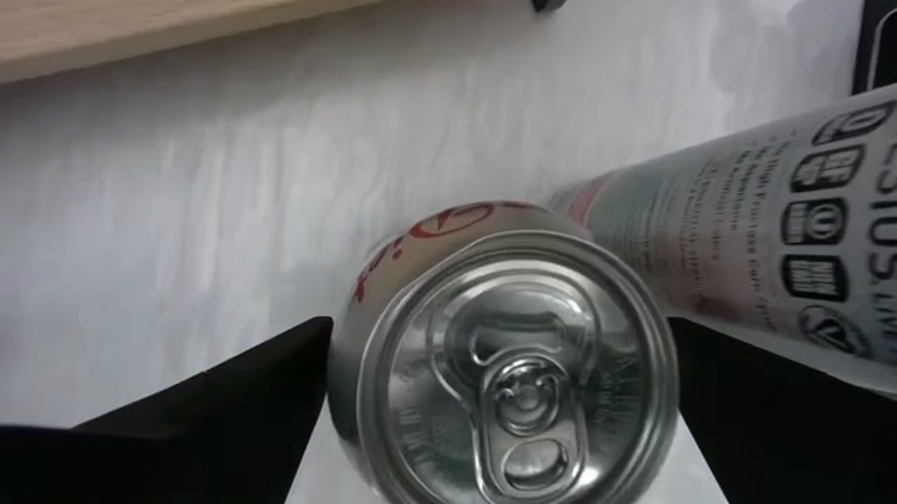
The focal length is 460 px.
The up/down offset of the white printed can @ [758, 182] from the tool axis, in the tool frame, is 4 cm up.
With respect to the gripper tips, the lateral displacement of the white printed can @ [758, 182] is 5 cm right.
